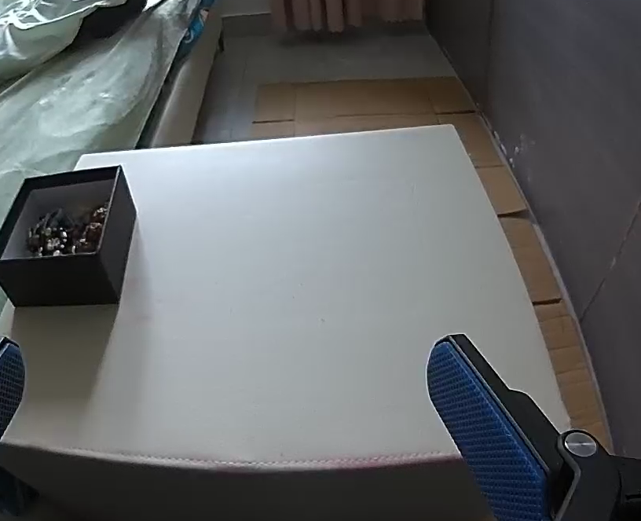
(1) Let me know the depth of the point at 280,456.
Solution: about 0.278 metres
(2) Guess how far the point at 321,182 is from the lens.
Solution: about 0.459 metres
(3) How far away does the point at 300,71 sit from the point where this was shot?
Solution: about 1.556 metres
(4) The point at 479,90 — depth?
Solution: about 1.297 metres
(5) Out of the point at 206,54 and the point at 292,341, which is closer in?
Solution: the point at 292,341
